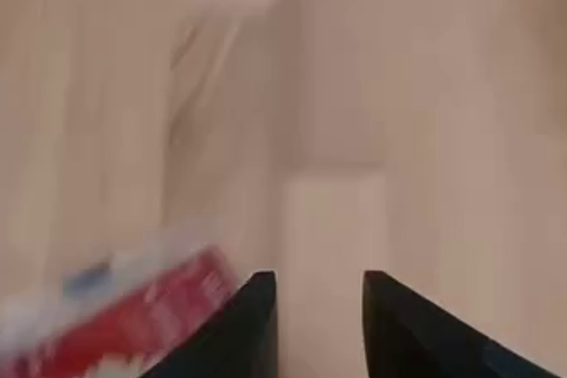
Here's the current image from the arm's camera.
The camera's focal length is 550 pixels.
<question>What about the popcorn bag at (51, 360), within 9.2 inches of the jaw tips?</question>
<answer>yes</answer>
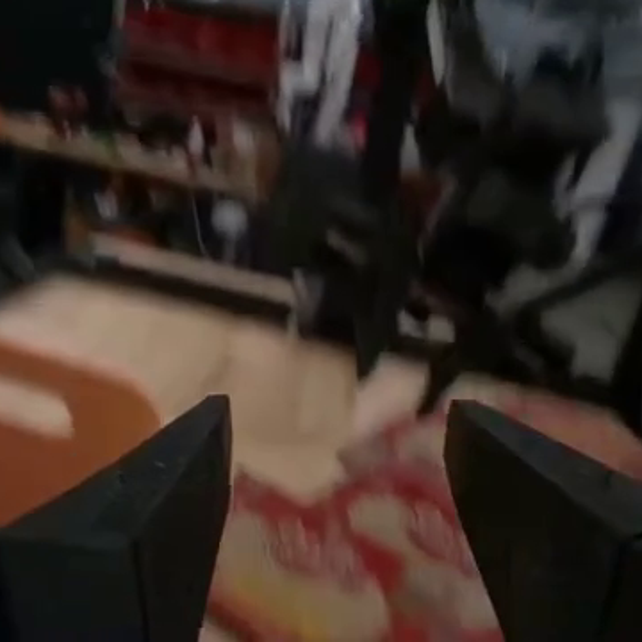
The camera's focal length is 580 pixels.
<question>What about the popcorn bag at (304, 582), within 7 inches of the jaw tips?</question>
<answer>no</answer>
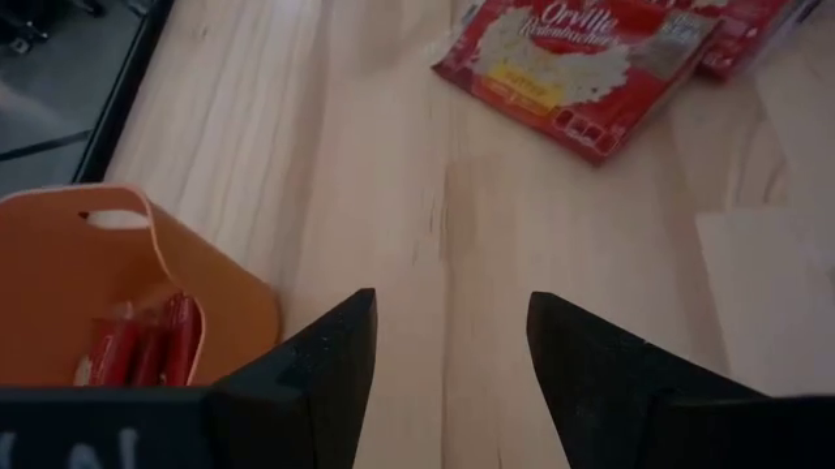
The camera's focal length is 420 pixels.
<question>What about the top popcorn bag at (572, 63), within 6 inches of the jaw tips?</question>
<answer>no</answer>
